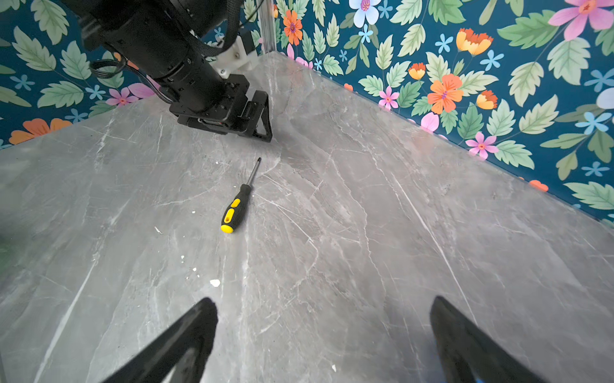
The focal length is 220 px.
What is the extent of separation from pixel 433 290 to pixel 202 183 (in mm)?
400

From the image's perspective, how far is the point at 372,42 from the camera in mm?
522

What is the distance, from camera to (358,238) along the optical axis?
1.109ft

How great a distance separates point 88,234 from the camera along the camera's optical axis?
1.034 feet

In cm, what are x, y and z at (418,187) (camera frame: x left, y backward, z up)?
(-18.6, -40.9, -0.5)

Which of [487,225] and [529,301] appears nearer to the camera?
[529,301]

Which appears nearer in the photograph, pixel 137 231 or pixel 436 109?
pixel 137 231

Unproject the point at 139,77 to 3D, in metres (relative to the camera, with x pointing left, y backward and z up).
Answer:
(0.451, -0.534, 0.251)

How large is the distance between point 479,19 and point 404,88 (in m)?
0.173

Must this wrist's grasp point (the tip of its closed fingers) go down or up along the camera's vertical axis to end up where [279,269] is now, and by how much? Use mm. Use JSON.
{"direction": "down", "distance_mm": 61}

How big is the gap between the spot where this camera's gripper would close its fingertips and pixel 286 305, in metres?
0.209

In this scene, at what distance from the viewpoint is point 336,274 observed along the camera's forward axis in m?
0.302

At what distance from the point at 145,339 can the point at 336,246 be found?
0.827ft

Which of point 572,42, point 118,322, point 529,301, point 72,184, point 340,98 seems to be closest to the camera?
point 118,322

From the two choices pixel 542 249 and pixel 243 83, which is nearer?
pixel 243 83

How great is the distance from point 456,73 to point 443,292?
400mm

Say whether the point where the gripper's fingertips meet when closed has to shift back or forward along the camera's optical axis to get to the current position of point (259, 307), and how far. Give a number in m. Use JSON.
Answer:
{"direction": "forward", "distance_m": 0.177}

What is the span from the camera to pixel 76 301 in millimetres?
264

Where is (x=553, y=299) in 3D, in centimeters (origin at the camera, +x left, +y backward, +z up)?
(-32.6, -30.0, -15.3)

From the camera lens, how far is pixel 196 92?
240 mm

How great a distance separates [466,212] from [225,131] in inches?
16.16

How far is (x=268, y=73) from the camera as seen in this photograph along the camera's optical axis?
0.621m

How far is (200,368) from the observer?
0.275 ft

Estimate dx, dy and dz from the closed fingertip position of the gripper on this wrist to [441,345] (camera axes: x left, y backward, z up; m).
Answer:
(-0.049, 0.009, -0.009)

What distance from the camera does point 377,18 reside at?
0.487m

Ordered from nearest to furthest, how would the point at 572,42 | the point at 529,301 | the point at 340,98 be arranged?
the point at 529,301 < the point at 572,42 < the point at 340,98

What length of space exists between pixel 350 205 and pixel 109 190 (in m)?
0.409
